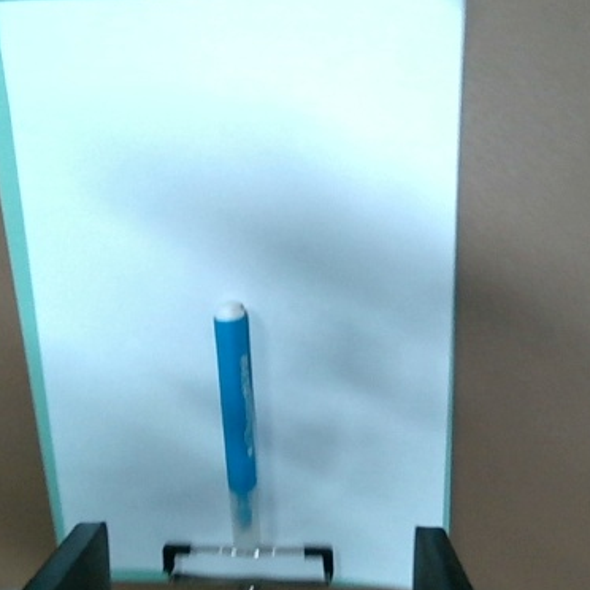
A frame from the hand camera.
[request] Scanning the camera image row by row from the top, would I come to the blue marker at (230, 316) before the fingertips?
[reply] Yes.
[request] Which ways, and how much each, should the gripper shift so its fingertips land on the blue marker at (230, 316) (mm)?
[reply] Left: 25 millimeters; up: 48 millimeters; forward: 141 millimeters.
